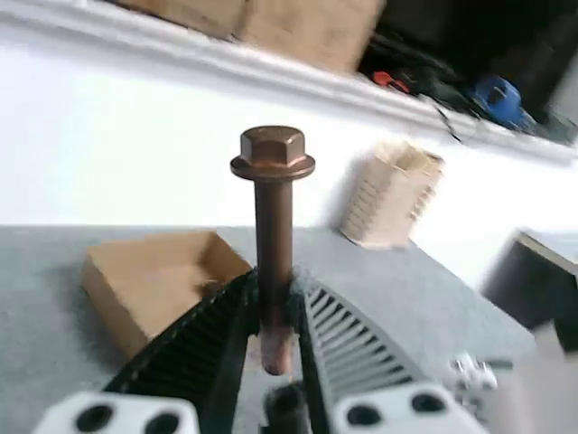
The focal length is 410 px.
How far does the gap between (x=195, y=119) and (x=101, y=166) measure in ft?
0.45

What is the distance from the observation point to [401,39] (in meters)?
0.79

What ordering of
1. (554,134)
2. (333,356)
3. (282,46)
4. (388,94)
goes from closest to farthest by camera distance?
1. (333,356)
2. (282,46)
3. (388,94)
4. (554,134)

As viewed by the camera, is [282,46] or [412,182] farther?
[412,182]

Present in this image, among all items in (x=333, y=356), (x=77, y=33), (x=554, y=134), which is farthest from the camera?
(x=554, y=134)

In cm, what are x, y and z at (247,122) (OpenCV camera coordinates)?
(-6.2, -13.8, 60.6)

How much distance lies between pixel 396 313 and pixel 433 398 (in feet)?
1.75

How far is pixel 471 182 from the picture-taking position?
3.059 feet

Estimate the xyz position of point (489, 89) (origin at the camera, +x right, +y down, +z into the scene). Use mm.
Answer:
(427, -270, 875)

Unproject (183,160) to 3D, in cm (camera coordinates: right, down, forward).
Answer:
(-15.1, -7.8, 58.1)

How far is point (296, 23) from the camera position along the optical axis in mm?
569

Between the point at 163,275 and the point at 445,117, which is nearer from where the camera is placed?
the point at 163,275

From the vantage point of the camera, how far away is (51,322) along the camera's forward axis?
37.9 centimetres

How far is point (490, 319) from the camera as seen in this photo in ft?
2.13

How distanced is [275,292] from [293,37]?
53.0 centimetres

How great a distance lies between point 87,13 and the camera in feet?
1.39

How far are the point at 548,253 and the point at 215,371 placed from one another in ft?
4.12

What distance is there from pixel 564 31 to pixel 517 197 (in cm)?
42.0

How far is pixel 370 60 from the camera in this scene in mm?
746

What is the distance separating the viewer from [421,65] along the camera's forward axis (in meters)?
0.79

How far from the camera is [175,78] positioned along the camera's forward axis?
52.4 cm

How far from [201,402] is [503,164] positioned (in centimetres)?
103.2

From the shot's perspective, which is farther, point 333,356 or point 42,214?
point 42,214
